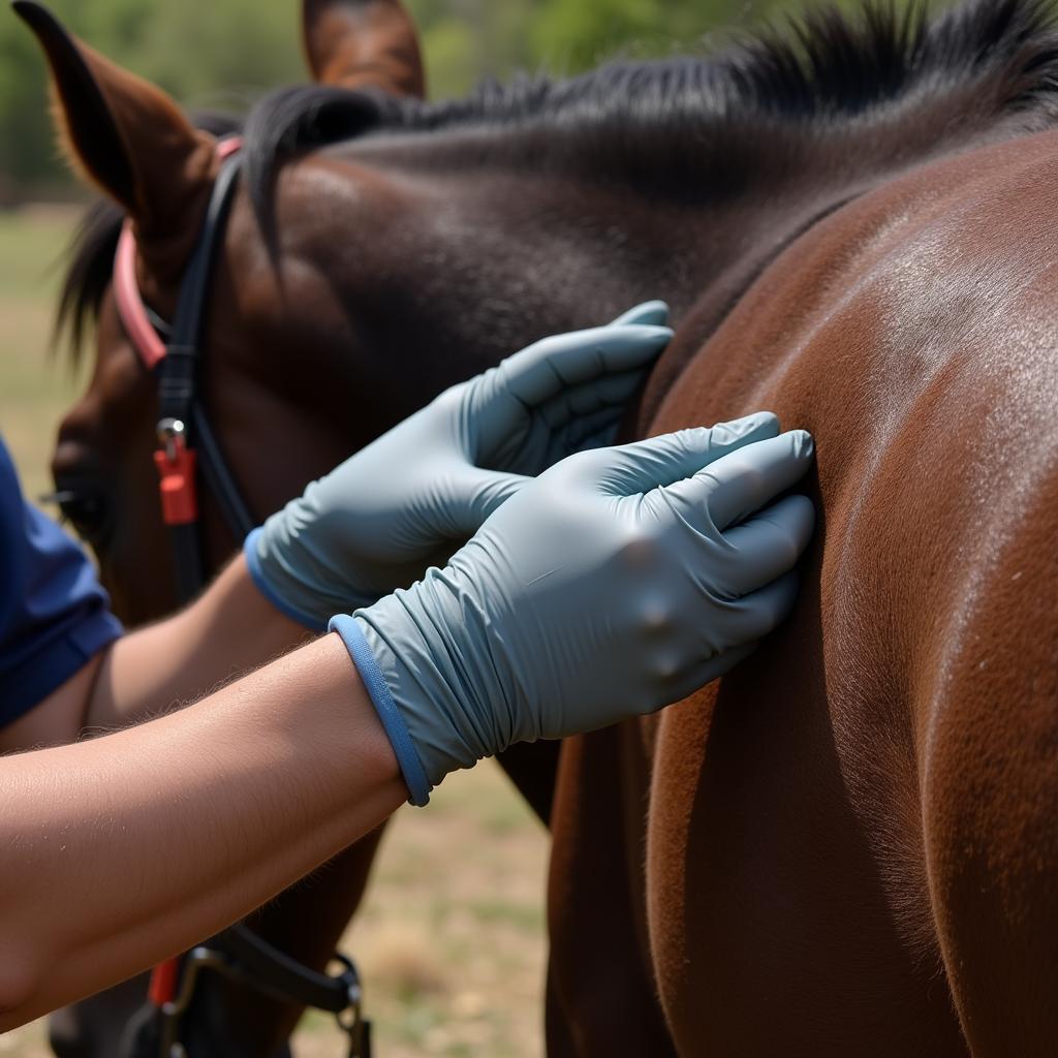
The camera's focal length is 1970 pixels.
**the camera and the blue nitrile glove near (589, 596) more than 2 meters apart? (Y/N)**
N.

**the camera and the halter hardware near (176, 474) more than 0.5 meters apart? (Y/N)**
Y.

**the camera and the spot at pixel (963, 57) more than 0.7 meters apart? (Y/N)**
Y.

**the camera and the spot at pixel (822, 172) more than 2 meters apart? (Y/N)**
N.

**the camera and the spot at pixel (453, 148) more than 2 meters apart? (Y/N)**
N.

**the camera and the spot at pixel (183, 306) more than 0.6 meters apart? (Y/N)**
Y.

